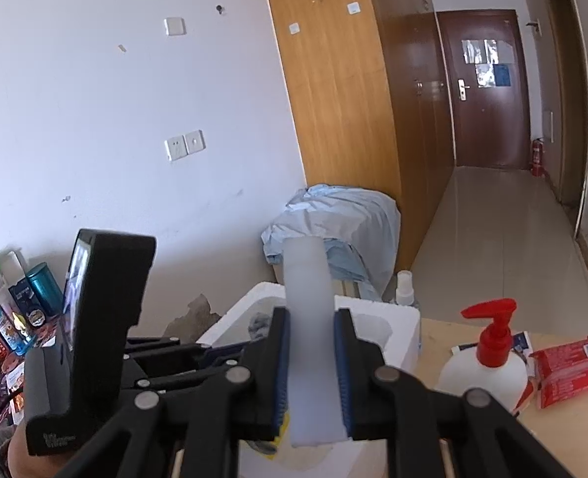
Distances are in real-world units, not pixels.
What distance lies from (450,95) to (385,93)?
252.1cm

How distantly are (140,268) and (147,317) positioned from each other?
1.112 meters

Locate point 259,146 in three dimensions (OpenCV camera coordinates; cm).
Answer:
(-17.6, -46.5, 147.2)

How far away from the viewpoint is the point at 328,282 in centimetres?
13.5

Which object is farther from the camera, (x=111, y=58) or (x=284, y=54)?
(x=284, y=54)

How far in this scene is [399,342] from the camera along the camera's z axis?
0.682 ft

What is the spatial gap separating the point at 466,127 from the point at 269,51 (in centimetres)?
286.8

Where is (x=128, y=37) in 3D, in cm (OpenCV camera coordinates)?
(-63.4, -75.1, 82.2)

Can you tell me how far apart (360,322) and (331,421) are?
0.161m

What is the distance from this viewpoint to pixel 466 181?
292.7cm

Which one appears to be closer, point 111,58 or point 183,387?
point 183,387

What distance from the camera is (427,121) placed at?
1983 mm

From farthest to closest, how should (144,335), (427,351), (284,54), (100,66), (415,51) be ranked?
1. (415,51)
2. (284,54)
3. (144,335)
4. (100,66)
5. (427,351)

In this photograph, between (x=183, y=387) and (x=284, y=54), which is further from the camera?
(x=284, y=54)

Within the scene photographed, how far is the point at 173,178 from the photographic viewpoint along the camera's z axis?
1.107 m

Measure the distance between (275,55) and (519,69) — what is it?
9.939 ft

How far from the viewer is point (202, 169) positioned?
3.982 feet

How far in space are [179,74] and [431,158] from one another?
1.901 metres

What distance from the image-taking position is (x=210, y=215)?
1.277 m

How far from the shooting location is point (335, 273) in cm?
134.5

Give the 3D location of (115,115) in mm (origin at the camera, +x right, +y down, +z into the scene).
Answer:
(-638, -431, 869)

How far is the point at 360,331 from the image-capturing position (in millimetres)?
255

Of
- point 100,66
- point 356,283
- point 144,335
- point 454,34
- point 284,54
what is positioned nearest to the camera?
point 100,66
